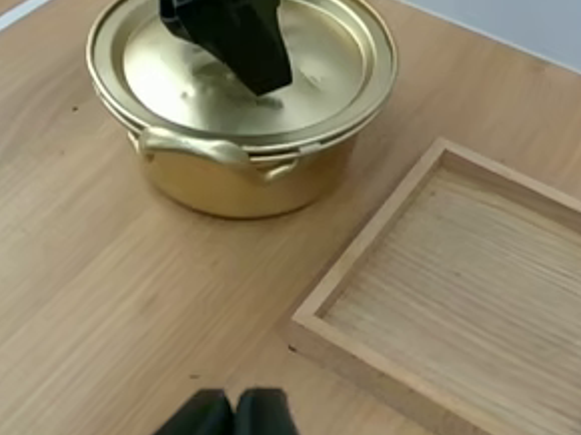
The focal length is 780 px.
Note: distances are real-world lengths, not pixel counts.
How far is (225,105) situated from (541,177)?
20.7 cm

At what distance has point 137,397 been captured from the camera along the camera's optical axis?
0.368 meters

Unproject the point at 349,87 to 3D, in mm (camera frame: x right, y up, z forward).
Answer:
(32, 70, 417)

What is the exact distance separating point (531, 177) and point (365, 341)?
0.557ft

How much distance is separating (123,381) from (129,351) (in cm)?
1.7

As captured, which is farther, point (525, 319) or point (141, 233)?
point (141, 233)

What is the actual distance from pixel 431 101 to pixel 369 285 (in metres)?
0.170

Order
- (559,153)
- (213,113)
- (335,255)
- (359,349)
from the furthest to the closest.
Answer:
(559,153), (335,255), (213,113), (359,349)

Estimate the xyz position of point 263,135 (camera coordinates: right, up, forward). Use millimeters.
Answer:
(-13, 41, 386)

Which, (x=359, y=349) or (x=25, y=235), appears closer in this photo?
(x=359, y=349)

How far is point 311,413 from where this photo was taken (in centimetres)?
36.5

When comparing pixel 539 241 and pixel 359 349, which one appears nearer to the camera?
pixel 359 349

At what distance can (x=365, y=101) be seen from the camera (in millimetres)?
404

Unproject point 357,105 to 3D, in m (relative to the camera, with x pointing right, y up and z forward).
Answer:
(0.035, 0.058, 0.401)

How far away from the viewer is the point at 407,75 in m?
0.536

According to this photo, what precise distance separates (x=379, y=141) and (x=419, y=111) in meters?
0.042

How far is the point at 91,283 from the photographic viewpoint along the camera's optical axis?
0.410 m

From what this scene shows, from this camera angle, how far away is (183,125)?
387mm

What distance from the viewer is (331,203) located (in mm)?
454

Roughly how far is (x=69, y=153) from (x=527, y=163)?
0.283m

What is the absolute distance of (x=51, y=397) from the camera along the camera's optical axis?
367 millimetres

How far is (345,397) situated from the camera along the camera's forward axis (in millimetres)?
371

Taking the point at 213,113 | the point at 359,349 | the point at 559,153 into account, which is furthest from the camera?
the point at 559,153
